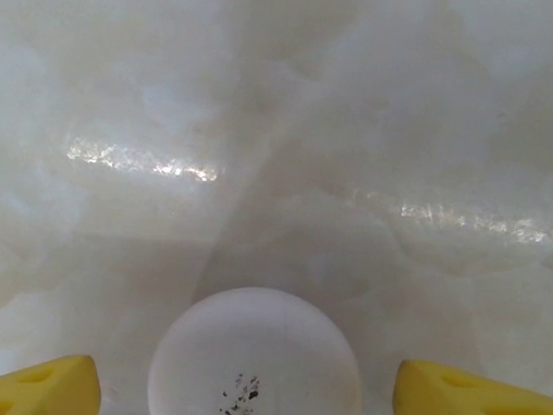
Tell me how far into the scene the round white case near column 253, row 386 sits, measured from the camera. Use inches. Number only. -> 3.5
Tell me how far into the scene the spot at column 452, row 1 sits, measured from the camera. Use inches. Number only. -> 3.8
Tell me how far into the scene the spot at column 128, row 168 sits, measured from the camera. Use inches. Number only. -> 3.9
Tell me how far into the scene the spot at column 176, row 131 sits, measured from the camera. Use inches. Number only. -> 3.9
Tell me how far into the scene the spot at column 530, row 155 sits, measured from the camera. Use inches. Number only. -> 4.1
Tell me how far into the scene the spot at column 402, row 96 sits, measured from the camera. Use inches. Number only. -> 3.9
